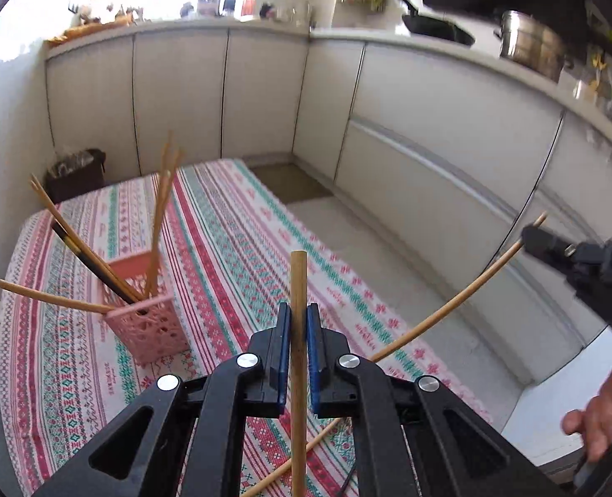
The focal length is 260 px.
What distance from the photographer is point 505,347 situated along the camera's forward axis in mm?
593

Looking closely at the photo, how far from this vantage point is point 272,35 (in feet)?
2.749

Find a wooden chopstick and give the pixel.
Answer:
(298, 293)

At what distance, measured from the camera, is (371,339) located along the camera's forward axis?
0.289m

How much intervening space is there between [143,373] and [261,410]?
0.231 metres

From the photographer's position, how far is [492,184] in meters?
0.541

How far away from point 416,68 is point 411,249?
625mm

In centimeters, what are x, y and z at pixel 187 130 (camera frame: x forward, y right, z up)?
(95.1, -51.8, 51.6)

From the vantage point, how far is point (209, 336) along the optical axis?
0.261m

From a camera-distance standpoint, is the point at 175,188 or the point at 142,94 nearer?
the point at 175,188

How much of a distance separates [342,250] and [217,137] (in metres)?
0.761

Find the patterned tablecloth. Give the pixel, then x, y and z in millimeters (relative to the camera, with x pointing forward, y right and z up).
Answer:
[234,243], at (385, -110, 8)

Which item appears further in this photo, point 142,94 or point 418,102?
point 142,94

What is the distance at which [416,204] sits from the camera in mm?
796

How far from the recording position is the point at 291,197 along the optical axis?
3.703 ft

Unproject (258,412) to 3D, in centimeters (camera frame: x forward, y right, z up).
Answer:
(6.2, -1.4, -4.8)

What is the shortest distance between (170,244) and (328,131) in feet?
3.016

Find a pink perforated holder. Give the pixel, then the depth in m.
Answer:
(145, 322), 0.180 m

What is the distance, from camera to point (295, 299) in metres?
0.112

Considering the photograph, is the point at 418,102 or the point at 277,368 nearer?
the point at 277,368

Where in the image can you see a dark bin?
(74, 175)
